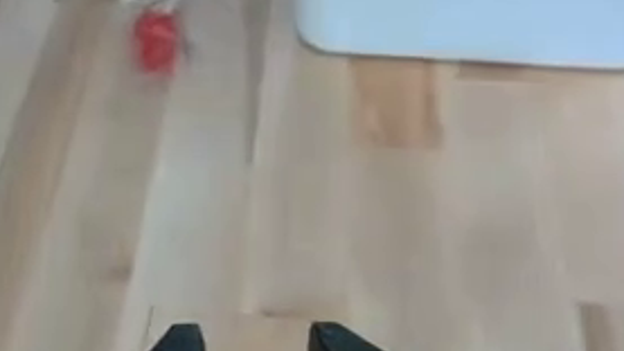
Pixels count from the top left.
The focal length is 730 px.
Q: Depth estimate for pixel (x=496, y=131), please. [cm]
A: about 36 cm
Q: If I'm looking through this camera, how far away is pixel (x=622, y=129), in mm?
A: about 361 mm
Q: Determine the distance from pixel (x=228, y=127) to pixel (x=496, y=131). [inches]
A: about 5 in
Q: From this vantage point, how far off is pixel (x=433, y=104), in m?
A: about 0.37 m
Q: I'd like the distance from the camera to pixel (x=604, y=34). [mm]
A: about 370 mm
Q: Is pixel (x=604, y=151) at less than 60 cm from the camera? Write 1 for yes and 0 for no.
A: 1
